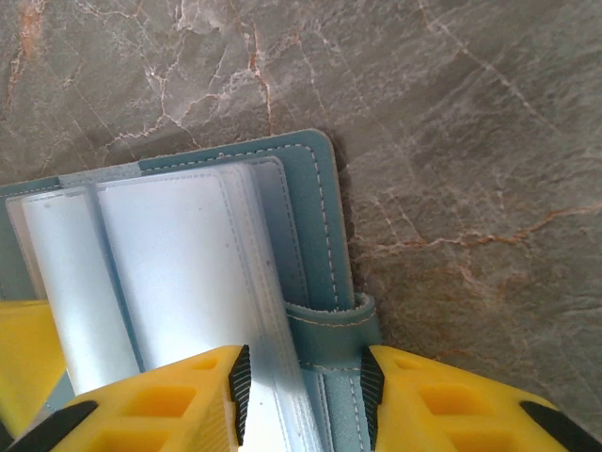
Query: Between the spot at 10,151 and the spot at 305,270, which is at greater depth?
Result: the spot at 10,151
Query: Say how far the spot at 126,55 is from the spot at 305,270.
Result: 0.079 m
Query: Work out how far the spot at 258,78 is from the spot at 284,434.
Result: 0.093 m
